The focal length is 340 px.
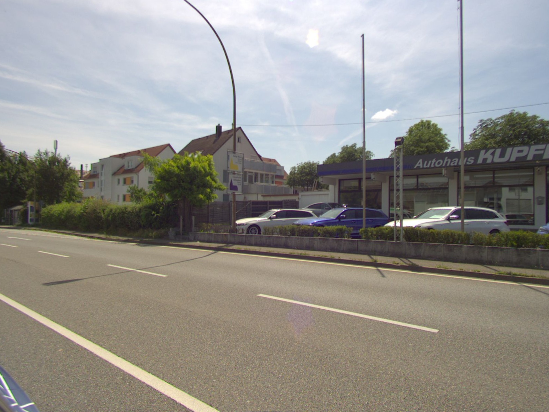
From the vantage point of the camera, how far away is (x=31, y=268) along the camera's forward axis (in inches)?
368

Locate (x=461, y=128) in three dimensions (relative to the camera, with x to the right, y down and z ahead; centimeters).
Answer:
(523, -211, 963)

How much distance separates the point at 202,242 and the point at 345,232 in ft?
23.7

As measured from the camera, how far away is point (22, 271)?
8.95 metres

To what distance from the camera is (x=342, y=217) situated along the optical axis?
1424 centimetres

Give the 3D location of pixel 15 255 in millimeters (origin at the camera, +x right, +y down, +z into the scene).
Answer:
(-9664, 1789, 12664)

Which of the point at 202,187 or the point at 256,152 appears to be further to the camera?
the point at 256,152

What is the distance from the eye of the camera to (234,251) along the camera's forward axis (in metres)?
12.4

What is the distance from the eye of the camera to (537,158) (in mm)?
15684

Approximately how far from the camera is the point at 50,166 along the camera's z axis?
142 ft

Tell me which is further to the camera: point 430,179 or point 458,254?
point 430,179

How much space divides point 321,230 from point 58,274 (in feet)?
26.2

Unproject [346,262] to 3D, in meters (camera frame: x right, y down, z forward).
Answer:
(2.00, 1.52, 9.56)

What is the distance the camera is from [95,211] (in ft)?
82.0

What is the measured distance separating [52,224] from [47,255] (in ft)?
91.8

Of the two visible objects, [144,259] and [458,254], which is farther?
[144,259]

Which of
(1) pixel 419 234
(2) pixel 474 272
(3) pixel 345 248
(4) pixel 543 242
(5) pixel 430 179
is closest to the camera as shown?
(2) pixel 474 272

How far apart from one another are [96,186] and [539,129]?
67586mm

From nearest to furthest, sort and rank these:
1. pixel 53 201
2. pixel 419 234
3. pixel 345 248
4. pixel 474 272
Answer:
1. pixel 474 272
2. pixel 419 234
3. pixel 345 248
4. pixel 53 201

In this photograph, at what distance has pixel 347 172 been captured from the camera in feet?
70.8

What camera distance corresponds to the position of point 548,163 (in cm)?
1542

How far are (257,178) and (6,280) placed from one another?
114 ft

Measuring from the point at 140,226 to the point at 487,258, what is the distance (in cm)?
1678
